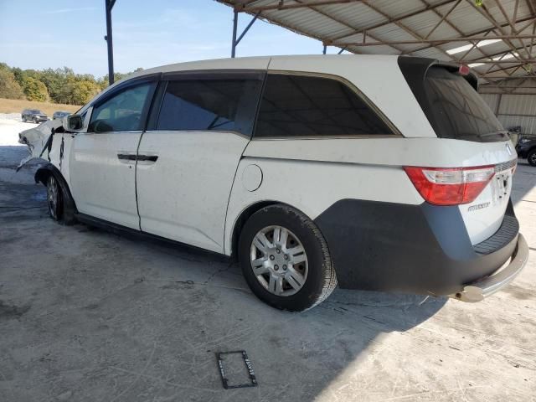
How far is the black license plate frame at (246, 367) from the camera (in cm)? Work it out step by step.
Endpoints: (231, 350), (240, 388)
True size ≈ 21.6 cm
Apparent size = √((240 − 231)² + (388 − 350)²) = 39 px
Focal length ≈ 390 px
Depth = focal length × true size ÷ apparent size = 390 × 21.6 ÷ 39 = 216.0 cm
